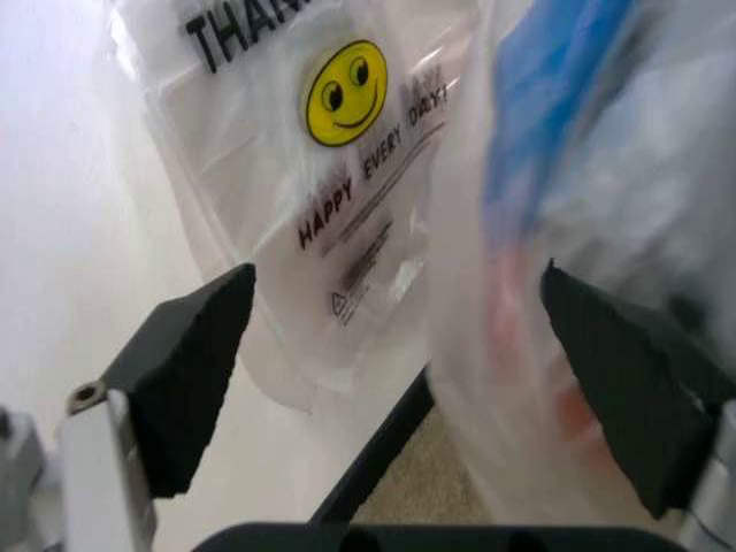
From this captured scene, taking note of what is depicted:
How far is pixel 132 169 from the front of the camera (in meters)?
0.310

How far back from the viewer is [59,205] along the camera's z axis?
0.942ft

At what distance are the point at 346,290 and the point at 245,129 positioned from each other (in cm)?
14.7

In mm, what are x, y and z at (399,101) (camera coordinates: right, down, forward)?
(34, -142, 398)

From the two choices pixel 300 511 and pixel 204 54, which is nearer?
pixel 204 54

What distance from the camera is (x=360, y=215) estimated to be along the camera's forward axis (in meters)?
0.380

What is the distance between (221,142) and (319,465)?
1.039ft

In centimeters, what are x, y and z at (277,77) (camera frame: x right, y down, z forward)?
(-7.7, -13.0, 31.9)

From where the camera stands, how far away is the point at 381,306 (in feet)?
1.336

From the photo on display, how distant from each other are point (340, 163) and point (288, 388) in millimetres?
164

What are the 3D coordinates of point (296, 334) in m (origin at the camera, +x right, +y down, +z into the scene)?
(-0.064, 0.037, 0.337)

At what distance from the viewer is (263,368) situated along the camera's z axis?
0.315 m

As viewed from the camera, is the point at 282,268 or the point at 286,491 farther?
the point at 286,491

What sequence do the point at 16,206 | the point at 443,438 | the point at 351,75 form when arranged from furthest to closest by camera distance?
the point at 443,438
the point at 351,75
the point at 16,206

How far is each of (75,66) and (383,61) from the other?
0.261 m

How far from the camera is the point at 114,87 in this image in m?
0.293

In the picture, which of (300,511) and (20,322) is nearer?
(20,322)

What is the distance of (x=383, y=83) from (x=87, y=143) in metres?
0.262

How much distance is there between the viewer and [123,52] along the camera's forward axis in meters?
0.234

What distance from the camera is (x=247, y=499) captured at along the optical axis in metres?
0.423

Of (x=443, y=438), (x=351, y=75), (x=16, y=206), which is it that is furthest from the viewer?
(x=443, y=438)

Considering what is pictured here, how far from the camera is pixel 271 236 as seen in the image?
320mm

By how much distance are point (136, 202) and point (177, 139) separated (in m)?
0.088
